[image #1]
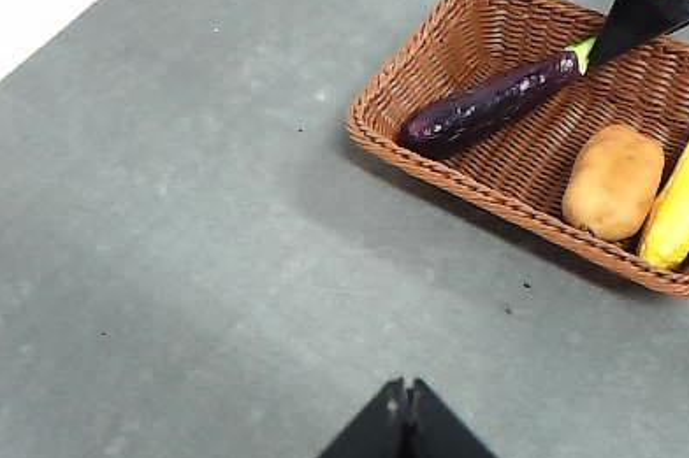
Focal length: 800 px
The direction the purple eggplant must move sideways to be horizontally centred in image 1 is left.
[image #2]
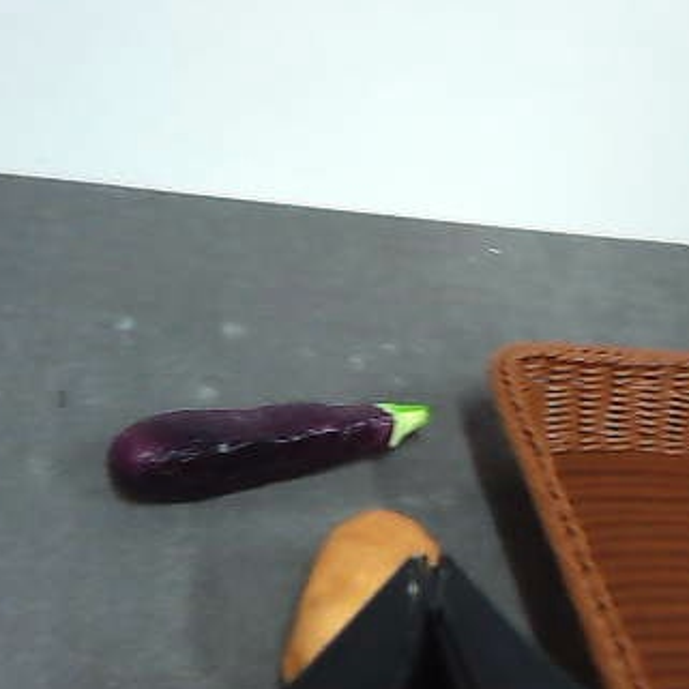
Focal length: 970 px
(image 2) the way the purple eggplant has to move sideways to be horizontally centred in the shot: right.
